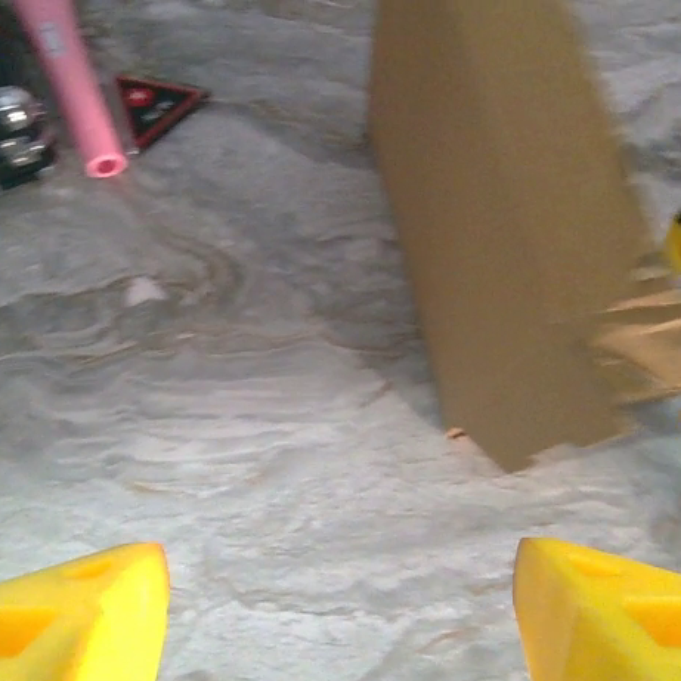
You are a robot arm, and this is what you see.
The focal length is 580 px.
Is the black triangular tag seen at <154, 104> inside a full-height crop that spans from the image's left edge to the gripper? yes
Does dragging the black triangular tag seen at <154, 104> leftward take it away from the middle of the image? yes
